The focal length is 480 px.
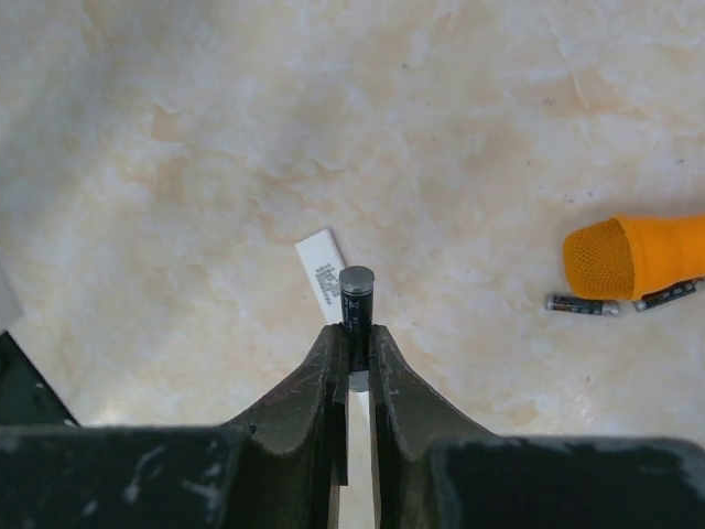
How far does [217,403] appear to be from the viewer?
37.6 cm

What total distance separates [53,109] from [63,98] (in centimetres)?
1.4

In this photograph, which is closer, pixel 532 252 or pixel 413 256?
pixel 532 252

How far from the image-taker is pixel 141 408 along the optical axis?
39.8 centimetres

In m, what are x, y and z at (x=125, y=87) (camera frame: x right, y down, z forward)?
(-0.192, -0.149, 0.408)

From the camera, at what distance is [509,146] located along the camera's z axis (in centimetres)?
31.1

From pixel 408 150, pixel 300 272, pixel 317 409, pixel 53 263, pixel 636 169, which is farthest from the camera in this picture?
pixel 53 263

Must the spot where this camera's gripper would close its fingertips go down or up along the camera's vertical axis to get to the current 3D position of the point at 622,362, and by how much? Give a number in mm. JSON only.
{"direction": "down", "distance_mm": 39}

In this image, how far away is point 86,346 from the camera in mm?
416

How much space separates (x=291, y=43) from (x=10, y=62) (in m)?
0.283

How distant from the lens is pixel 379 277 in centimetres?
33.7

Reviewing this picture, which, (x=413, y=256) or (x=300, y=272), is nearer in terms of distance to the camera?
(x=413, y=256)

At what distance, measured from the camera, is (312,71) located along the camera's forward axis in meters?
0.356

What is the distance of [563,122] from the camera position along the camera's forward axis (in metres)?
0.301

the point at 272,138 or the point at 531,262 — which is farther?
the point at 272,138

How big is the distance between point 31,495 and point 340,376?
0.231ft

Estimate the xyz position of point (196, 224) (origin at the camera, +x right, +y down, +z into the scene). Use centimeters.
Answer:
(-12.4, -3.2, 38.4)

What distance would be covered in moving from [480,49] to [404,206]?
0.385ft

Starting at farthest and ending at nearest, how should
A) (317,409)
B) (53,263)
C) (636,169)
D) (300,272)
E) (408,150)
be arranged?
(53,263) → (300,272) → (408,150) → (636,169) → (317,409)

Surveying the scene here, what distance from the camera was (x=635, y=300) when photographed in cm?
28.2

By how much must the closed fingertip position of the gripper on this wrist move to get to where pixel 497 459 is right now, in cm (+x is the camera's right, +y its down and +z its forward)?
(0.8, -0.8, -11.7)

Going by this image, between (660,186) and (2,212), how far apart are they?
53.8 centimetres

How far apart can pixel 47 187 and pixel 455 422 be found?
0.467 meters

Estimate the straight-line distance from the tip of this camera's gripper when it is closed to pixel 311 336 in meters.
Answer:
0.208

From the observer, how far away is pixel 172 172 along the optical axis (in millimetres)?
392

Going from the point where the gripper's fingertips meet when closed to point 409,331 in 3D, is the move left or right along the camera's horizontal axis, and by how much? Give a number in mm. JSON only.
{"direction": "right", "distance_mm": 38}

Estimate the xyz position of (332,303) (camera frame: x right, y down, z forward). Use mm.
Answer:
(-14, 28, 345)
